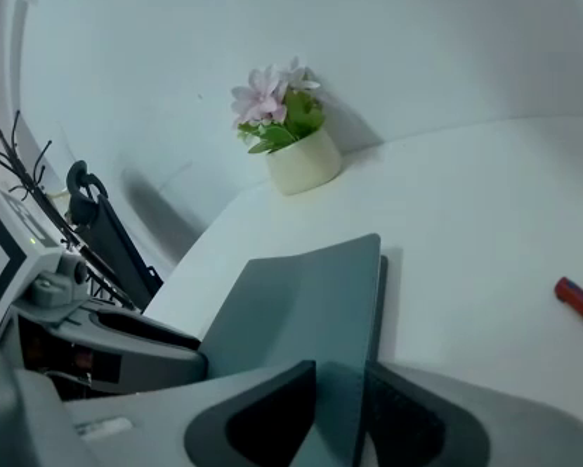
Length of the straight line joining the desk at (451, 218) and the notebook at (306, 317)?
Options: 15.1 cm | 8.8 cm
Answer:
15.1 cm
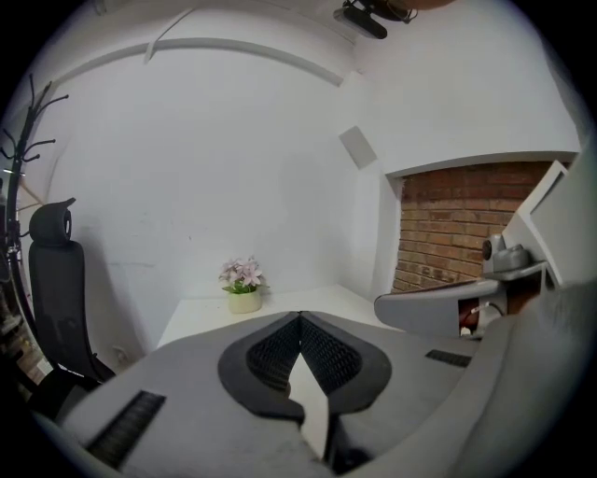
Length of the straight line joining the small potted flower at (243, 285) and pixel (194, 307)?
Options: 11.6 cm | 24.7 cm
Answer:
24.7 cm
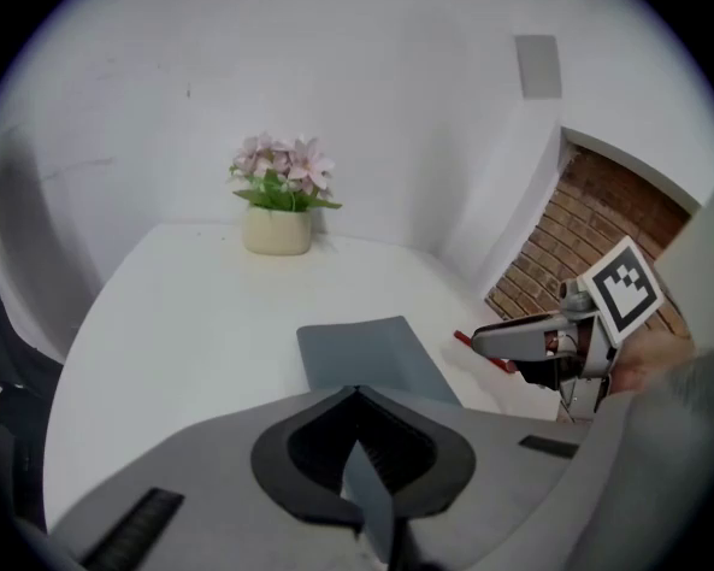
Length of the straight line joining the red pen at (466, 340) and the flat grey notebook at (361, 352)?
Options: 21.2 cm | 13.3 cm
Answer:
21.2 cm
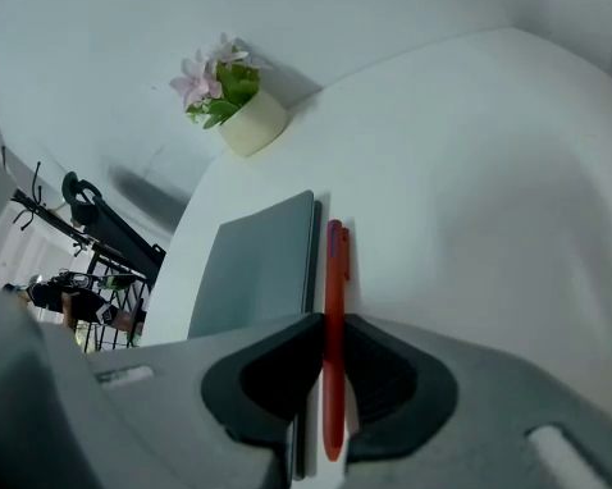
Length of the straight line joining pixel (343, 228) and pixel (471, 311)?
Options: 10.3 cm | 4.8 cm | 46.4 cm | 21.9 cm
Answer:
10.3 cm
